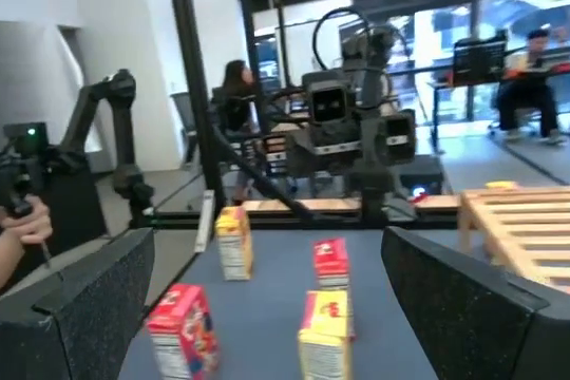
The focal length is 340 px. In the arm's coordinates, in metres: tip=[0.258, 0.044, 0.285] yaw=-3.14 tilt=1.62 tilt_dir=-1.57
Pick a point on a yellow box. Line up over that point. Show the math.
Yellow box: at (324, 330)
Where the gripper would land: below the picture
Error right in the picture ~ 0.034 m
Error up in the picture ~ 0.154 m
Picture right, in the arm's axes = (cos(yaw), sin(yaw)) = (cos(-3.14), sin(-3.14)) = (-1.000, -0.002)
Picture up, in the arm's axes = (-sin(yaw), cos(yaw)) = (0.002, -1.000)
Move = error right * picture right + error up * picture up = 0.034 * (-1.000, -0.002) + 0.154 * (0.002, -1.000) = (-0.034, -0.154) m
Target = tip + move = (0.258, 0.044) + (-0.034, -0.154) = (0.224, -0.110) m
Length of the move = sqrt((-0.034)**2 + (-0.154)**2) = 0.158 m
Already lined up (within 0.02 m)? 0.158 >= 0.02, so no
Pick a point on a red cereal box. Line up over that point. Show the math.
Red cereal box: at (331, 259)
Where the gripper would land: below the picture
Error right in the picture ~ 0.069 m
Error up in the picture ~ 0.274 m
Picture right, in the arm's axes = (cos(yaw), sin(yaw)) = (cos(-3.14), sin(-3.14)) = (-1.000, -0.002)
Picture up, in the arm's axes = (-sin(yaw), cos(yaw)) = (0.002, -1.000)
Move = error right * picture right + error up * picture up = 0.069 * (-1.000, -0.002) + 0.274 * (0.002, -1.000) = (-0.068, -0.274) m
Target = tip + move = (0.258, 0.044) + (-0.068, -0.274) = (0.190, -0.230) m
Length of the move = sqrt((-0.068)**2 + (-0.274)**2) = 0.282 m
Already lined up (within 0.02 m)? 0.282 >= 0.02, so no
